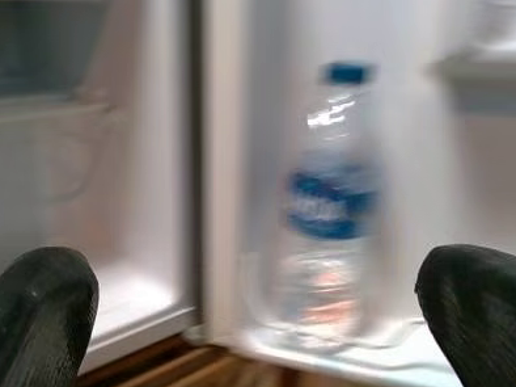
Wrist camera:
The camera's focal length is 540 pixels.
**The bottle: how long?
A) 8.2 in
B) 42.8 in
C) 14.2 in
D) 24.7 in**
A

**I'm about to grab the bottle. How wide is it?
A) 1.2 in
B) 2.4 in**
B

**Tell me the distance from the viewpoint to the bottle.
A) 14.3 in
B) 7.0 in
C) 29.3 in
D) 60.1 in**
A

